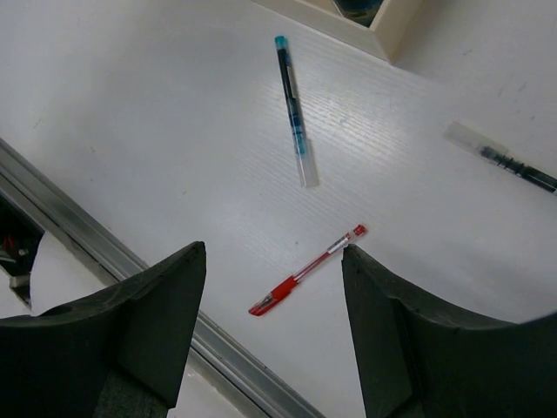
Say how far the black pen at x=509, y=164 is from the white table at x=130, y=104. Measure in centimetres. Digits only. 39.8
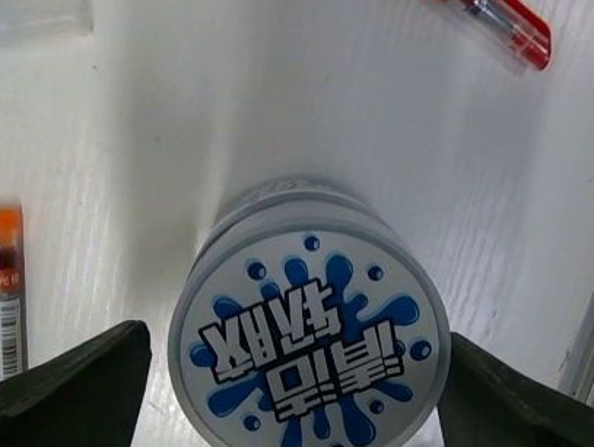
Say how far the short orange-tipped stick at x=3, y=294 is from the round blue-white tape roll at x=308, y=345. Measure in centimetres. Digits only. 11.6
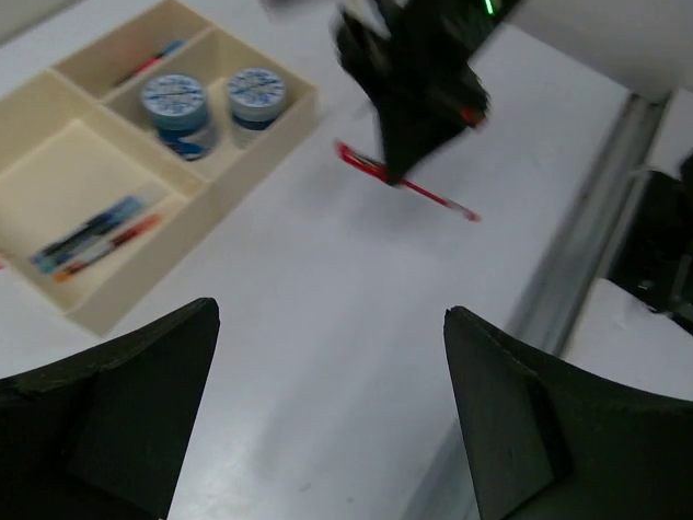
Say how far the spot at pixel x=396, y=350 is from the spot at pixel x=128, y=230. Measure in centimetres. Digits only. 30.4
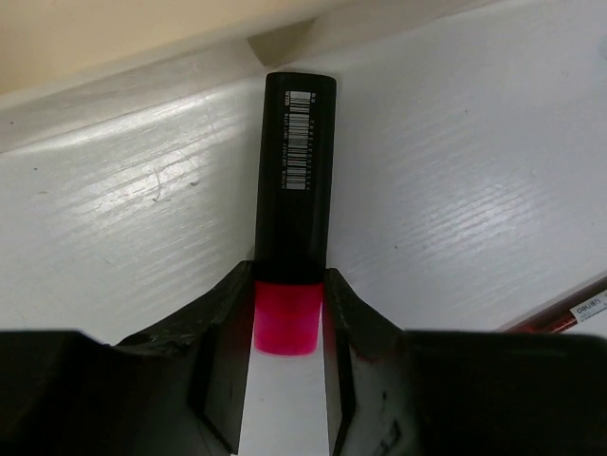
Say how far the spot at pixel x=462, y=62 is from the black highlighter at x=295, y=171. Measure in centimetres. Digits only. 7.3
